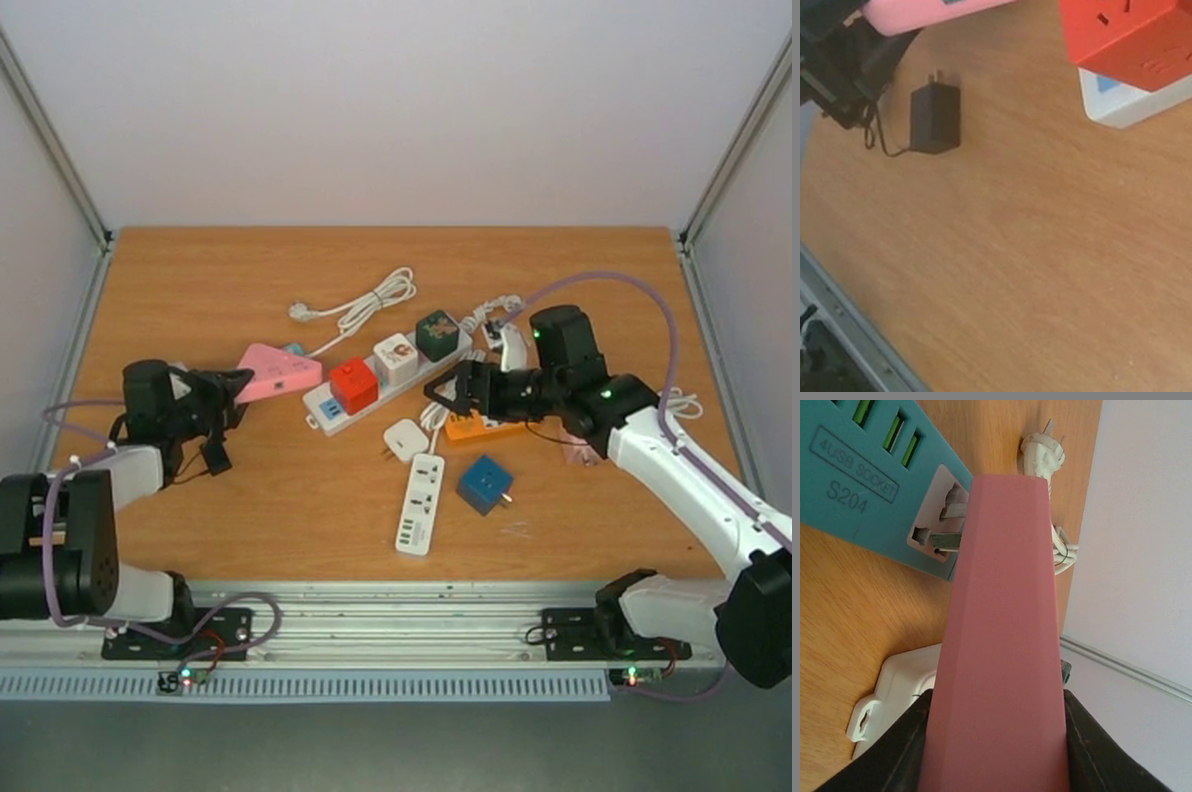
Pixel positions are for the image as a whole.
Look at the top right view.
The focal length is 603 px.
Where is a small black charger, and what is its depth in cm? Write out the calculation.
Pixel: (934, 117)
Edge pixels: (934, 153), (937, 80)
Size in the image = √((937 − 934)² + (153 − 80)²) = 73 px
Real size ≈ 5.6 cm
Distance = focal length × real size / size in the image = 603 × 5.6 / 73 = 46.3 cm
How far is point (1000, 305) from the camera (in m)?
0.404
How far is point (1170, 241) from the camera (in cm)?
31.6
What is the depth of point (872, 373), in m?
0.499
